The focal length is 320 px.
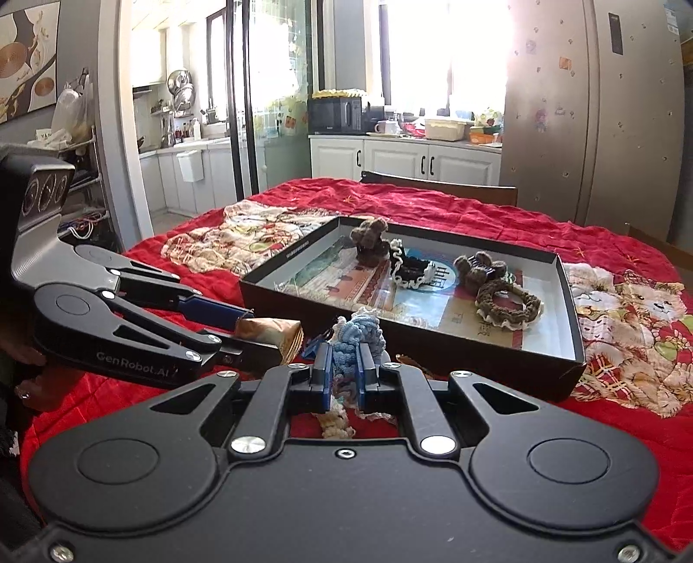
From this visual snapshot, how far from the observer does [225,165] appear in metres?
2.498

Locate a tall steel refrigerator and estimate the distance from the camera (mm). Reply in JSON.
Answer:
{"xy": [594, 117], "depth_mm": 931}

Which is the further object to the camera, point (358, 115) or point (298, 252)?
point (358, 115)

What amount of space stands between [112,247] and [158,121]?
116.49 inches

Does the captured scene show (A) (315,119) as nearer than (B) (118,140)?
No

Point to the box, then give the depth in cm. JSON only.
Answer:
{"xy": [433, 351], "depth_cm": 23.7}

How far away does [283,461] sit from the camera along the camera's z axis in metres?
0.052

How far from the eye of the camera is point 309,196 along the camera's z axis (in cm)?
71.6

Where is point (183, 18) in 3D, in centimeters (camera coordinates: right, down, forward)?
(-194.0, -306.5, 259.0)

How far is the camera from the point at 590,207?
42.92 inches

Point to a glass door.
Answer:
(243, 95)

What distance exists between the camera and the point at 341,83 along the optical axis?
2.249 m

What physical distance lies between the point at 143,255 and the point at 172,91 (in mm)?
3852

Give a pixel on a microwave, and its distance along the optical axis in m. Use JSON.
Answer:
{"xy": [336, 115], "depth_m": 2.022}

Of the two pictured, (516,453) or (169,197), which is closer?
(516,453)

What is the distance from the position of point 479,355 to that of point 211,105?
13.121ft

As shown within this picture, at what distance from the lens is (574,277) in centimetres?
36.0

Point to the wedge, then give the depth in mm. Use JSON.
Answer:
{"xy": [271, 331], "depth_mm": 195}

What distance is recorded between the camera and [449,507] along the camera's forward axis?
1.56 inches

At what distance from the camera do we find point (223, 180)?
8.457 feet

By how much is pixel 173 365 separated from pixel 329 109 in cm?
224.7

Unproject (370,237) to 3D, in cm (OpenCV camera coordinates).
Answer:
(3.0, -4.1, 37.8)
